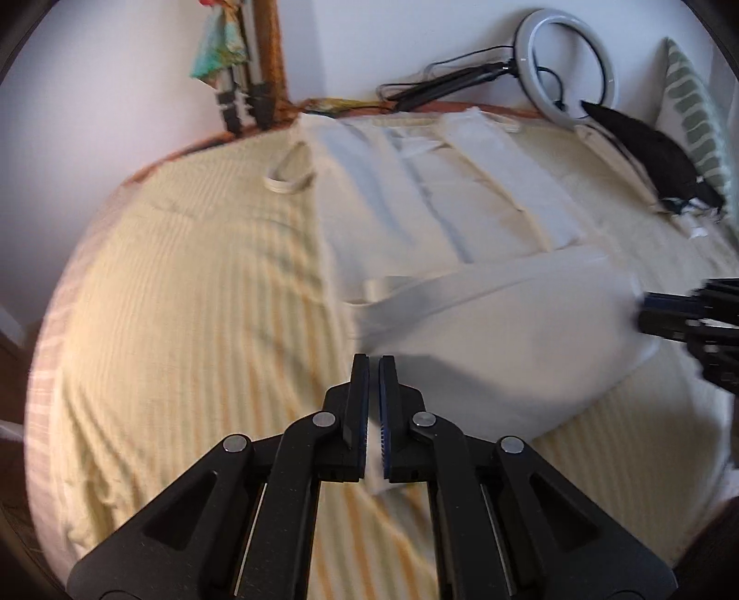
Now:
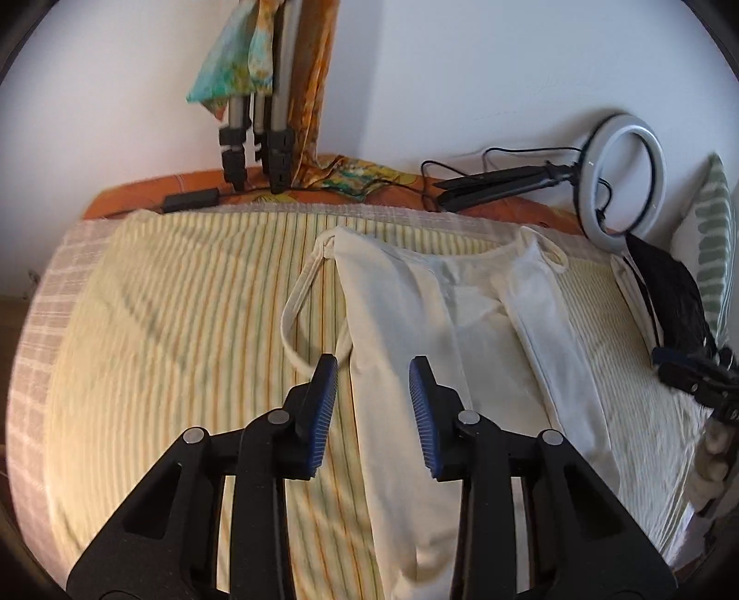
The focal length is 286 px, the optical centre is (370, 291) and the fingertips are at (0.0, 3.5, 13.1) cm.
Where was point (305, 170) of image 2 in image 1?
[283, 112]
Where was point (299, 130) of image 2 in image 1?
[272, 81]
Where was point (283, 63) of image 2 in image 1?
[250, 39]
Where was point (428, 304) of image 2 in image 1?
[381, 149]
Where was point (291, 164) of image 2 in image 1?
[272, 106]
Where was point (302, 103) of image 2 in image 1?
[269, 62]
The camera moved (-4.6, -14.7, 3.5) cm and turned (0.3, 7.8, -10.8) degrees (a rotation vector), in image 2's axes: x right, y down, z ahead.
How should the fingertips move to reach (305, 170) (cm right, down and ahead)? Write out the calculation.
Same point in image 1: (283, 112)
Lens distortion: too large to triangulate
Depth by eye ≈ 27.7 cm
Right of the camera ≈ -7.0 cm
Down from the camera ≈ -12.8 cm
Offset = (right, down, depth) - fingertips = (-7.0, -12.8, 27.7) - (0.0, 3.5, 13.1) = (-7.0, -16.3, 14.6) cm
Is that point where the fingertips would close? no
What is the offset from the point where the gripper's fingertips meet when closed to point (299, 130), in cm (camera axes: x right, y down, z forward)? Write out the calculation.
Same point in image 1: (272, 81)
Lens distortion: too large to triangulate
Depth by eye ≈ 23.7 cm
Right of the camera ≈ -6.9 cm
Down from the camera ≈ -15.5 cm
Offset = (right, down, depth) - fingertips = (-6.9, -15.5, 23.7) - (0.0, 3.5, 13.1) = (-6.9, -19.0, 10.6) cm
Is that point where the fingertips would close? no
